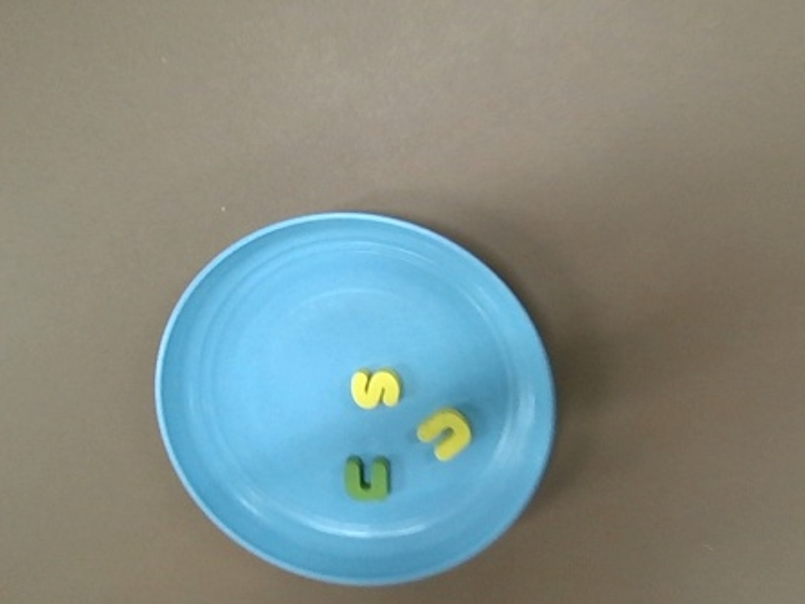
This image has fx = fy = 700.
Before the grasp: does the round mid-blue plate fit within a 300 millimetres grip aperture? yes
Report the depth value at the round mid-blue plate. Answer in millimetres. around 349 millimetres
